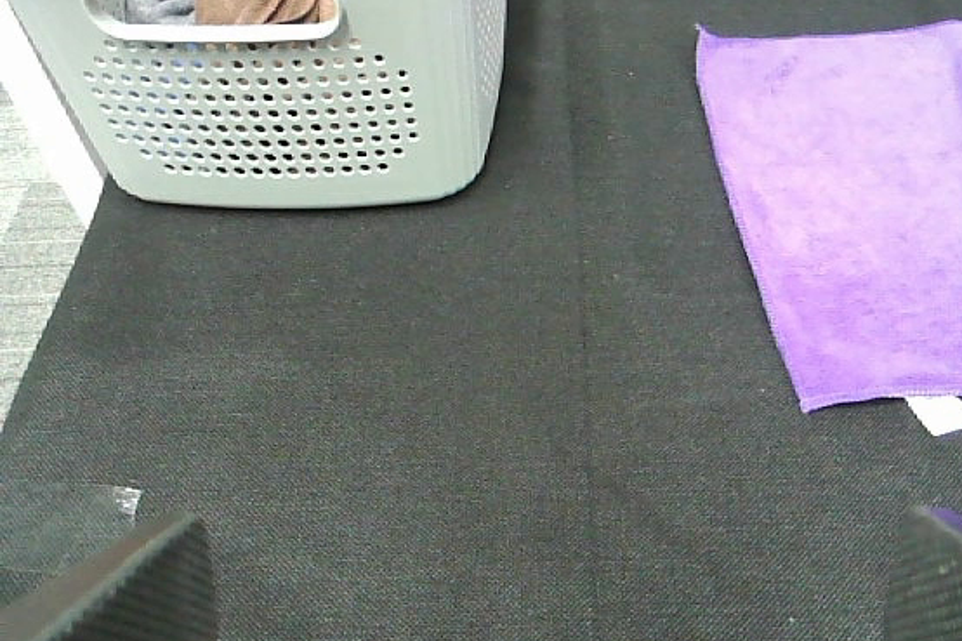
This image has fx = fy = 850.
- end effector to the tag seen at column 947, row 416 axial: 9.3in
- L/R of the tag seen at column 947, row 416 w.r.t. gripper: right
